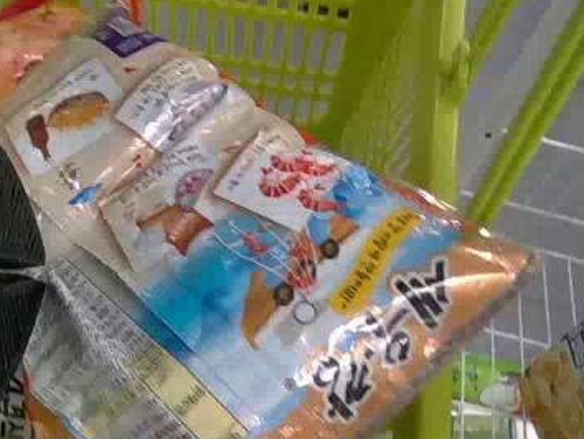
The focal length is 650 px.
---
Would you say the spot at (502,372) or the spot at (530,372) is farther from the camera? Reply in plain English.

Comparing the spot at (502,372) with the spot at (530,372), the object at greater depth is the spot at (502,372).

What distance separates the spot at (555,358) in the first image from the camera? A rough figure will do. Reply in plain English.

The depth of the spot at (555,358) in the first image is 472 mm.

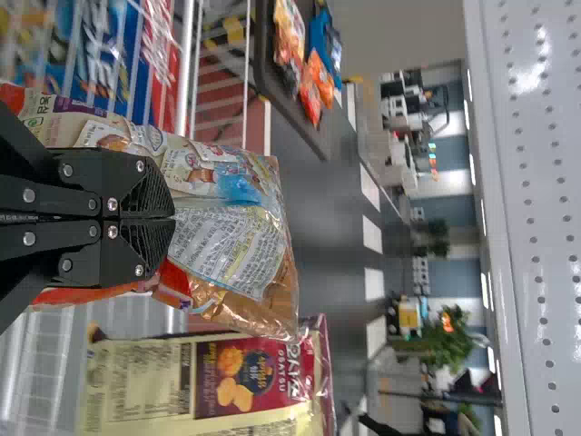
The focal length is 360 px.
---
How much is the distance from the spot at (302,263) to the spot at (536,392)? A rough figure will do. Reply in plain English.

Between the spot at (302,263) and the spot at (536,392), the distance is 3454 mm.

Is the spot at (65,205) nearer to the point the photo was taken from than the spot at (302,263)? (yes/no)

Yes

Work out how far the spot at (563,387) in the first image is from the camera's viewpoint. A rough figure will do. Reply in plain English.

The spot at (563,387) in the first image has a depth from the camera of 452 mm.

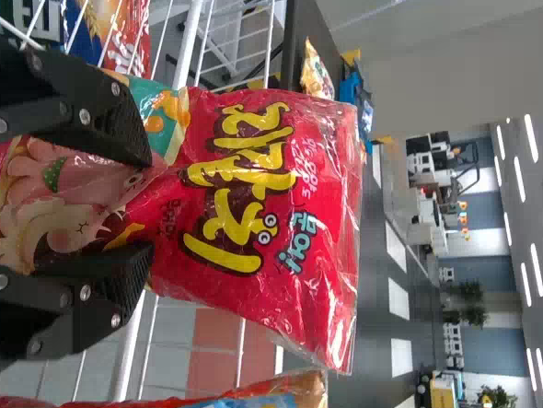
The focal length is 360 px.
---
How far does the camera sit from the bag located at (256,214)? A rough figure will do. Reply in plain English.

Relative to the camera, the bag located at (256,214) sits at a depth of 154 mm.

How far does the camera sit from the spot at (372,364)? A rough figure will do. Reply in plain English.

From the viewpoint of this photo, the spot at (372,364) is 4427 mm away.

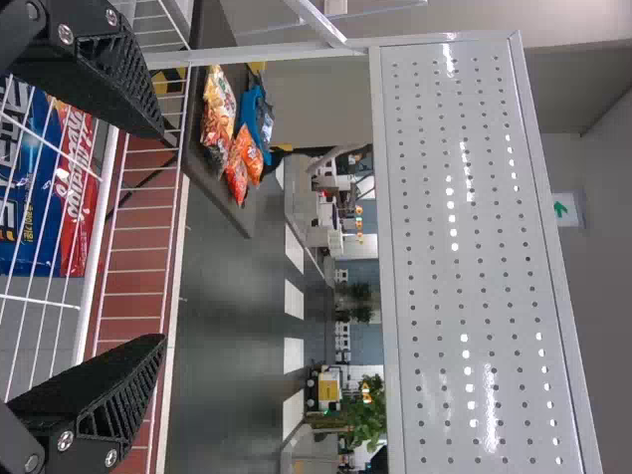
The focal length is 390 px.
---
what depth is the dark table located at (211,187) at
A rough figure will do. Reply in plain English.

In this image, the depth of the dark table located at (211,187) is roughly 1334 mm.

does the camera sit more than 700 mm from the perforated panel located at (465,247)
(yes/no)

No

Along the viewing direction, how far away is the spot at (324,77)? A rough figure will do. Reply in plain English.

The distance from the camera to the spot at (324,77) is 2026 mm.

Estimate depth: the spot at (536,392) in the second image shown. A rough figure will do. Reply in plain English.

The spot at (536,392) in the second image shown has a depth from the camera of 269 mm.

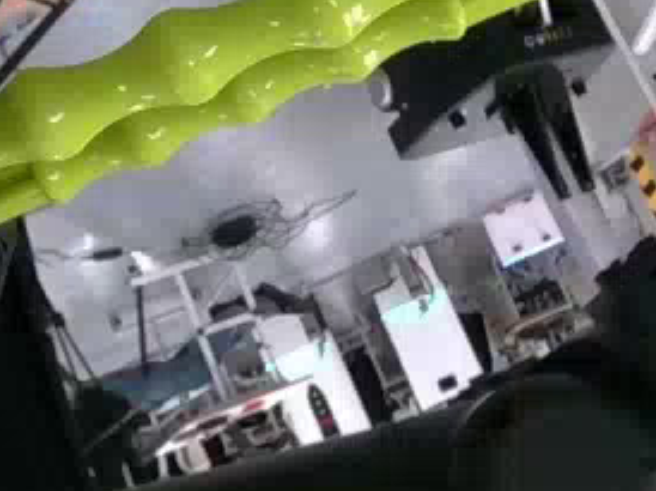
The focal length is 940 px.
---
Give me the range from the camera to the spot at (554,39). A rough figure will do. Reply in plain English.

The camera is separated from the spot at (554,39) by 2540 mm.

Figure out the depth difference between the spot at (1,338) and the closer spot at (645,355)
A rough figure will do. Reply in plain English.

Relative to the spot at (645,355), the spot at (1,338) is further back by 645 mm.

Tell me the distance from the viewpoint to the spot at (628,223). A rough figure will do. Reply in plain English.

Relative to the camera, the spot at (628,223) sits at a depth of 6267 mm.

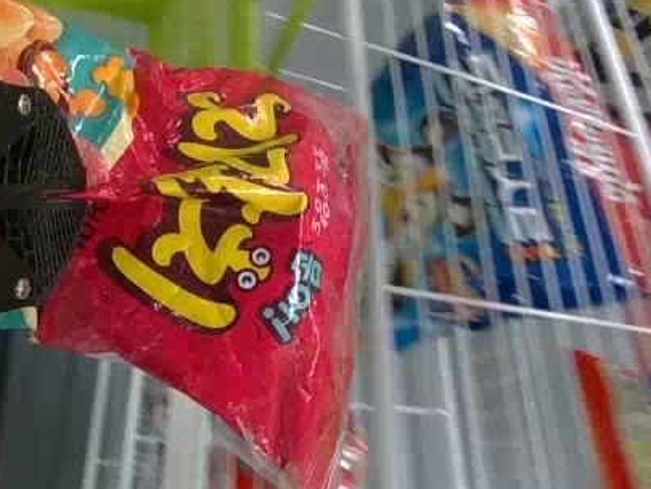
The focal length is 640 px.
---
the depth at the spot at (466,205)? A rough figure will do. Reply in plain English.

Relative to the camera, the spot at (466,205) sits at a depth of 489 mm.

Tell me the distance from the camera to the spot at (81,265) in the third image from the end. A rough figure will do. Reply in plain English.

The depth of the spot at (81,265) in the third image from the end is 472 mm.

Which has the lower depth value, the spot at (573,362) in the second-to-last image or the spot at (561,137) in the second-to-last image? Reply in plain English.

Between the spot at (573,362) in the second-to-last image and the spot at (561,137) in the second-to-last image, the one more in the foreground is the spot at (573,362) in the second-to-last image.

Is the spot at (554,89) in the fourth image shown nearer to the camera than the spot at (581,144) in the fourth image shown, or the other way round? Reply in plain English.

Between the spot at (581,144) in the fourth image shown and the spot at (554,89) in the fourth image shown, the one closer to the camera is the spot at (554,89) in the fourth image shown.

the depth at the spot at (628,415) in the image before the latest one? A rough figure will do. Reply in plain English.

The spot at (628,415) in the image before the latest one sits 326 mm from the camera.

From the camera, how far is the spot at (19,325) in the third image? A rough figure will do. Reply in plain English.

The spot at (19,325) in the third image has a depth from the camera of 107 mm.

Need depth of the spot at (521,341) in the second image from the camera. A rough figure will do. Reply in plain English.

The distance between the lens and the spot at (521,341) in the second image is 280 mm.

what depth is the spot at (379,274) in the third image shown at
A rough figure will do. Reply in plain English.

The camera sees the spot at (379,274) in the third image shown at a depth of 5199 mm.

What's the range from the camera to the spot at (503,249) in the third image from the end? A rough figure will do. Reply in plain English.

Seen from the camera, the spot at (503,249) in the third image from the end lies at a depth of 419 mm.

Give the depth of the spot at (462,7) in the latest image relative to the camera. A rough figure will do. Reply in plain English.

The z-distance from the camera to the spot at (462,7) in the latest image is 524 mm.

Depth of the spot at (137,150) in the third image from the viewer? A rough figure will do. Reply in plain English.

The spot at (137,150) in the third image appears at a camera distance of 156 mm.

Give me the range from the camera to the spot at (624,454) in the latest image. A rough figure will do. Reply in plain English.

The spot at (624,454) in the latest image is at a depth of 318 mm.

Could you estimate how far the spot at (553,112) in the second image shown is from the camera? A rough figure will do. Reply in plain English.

Judging by eye, the spot at (553,112) in the second image shown is 304 mm from the camera.

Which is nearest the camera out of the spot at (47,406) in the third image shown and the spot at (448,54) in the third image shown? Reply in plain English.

Between the spot at (47,406) in the third image shown and the spot at (448,54) in the third image shown, the one that comes first in depth is the spot at (47,406) in the third image shown.

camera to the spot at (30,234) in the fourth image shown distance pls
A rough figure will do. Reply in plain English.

The camera is separated from the spot at (30,234) in the fourth image shown by 431 mm.

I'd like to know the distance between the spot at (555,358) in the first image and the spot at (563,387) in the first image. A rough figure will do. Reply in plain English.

The distance from the spot at (555,358) in the first image to the spot at (563,387) in the first image is 25 mm.

